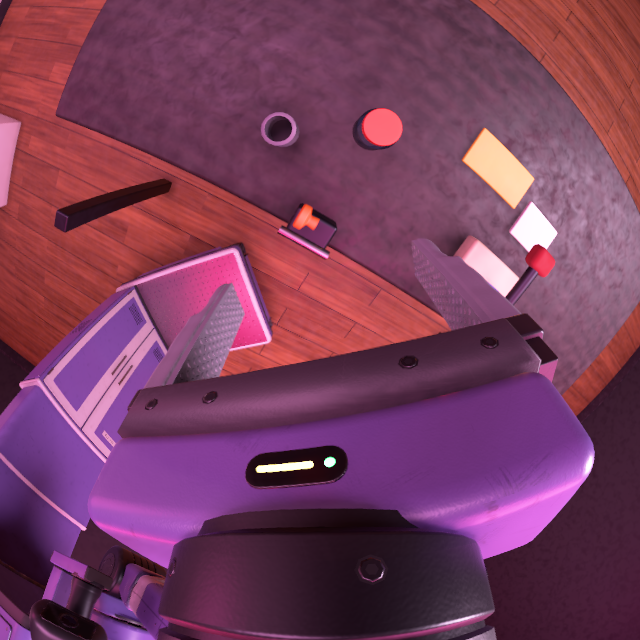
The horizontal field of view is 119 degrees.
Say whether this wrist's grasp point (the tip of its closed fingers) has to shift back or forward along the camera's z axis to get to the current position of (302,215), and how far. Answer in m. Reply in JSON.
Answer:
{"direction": "forward", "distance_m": 0.330}

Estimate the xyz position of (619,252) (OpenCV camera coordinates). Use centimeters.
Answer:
(94.1, -21.2, 62.0)

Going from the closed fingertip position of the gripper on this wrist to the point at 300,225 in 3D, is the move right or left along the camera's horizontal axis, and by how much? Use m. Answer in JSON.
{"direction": "left", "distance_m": 0.037}

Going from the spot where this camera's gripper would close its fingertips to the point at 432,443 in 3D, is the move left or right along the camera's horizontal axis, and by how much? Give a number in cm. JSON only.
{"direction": "right", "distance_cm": 1.7}

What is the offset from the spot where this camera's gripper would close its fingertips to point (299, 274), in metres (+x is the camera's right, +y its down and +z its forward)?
(-0.106, -0.205, 1.360)

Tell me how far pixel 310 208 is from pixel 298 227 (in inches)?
1.59

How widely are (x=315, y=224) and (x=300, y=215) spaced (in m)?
0.034

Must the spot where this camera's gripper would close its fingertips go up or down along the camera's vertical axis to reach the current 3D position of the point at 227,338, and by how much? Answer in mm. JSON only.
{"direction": "down", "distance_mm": 35}

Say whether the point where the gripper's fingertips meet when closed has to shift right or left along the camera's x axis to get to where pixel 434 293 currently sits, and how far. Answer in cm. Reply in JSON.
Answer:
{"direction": "right", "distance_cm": 5.4}

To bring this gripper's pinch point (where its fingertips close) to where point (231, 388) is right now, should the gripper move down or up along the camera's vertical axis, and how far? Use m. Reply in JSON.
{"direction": "down", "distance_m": 0.043}

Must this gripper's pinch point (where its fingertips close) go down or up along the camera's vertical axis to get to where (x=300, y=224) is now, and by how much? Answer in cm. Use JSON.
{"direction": "up", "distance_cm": 14.3}

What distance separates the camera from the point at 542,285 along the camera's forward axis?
691 millimetres

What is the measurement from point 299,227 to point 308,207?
0.130ft

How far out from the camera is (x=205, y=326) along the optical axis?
5.53 inches

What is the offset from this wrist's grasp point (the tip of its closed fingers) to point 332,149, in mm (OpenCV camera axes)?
(23, -317, 367)

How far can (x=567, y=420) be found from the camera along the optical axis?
41 millimetres

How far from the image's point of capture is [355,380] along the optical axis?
0.068 metres

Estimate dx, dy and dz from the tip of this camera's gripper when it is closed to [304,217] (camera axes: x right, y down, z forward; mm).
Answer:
(-29, -154, 332)

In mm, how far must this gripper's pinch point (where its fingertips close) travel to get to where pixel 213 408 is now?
126

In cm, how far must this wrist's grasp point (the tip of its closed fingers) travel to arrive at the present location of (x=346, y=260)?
135.4
